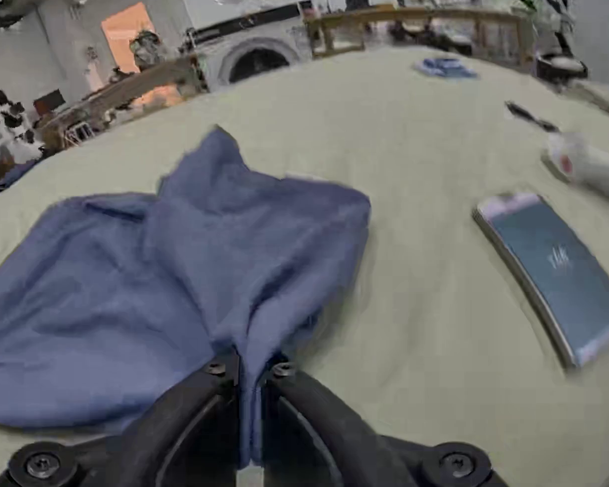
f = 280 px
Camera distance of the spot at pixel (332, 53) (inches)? Roughly 53.8 in.
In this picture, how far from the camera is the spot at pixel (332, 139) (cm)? Roughly 35.8 cm.
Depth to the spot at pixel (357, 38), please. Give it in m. Roughly 2.249 m.
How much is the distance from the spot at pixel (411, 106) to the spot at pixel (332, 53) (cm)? Roughly 127.5 cm.
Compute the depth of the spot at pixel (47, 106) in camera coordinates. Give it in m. Roughly 3.239 m.
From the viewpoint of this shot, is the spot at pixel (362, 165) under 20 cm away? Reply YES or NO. NO.
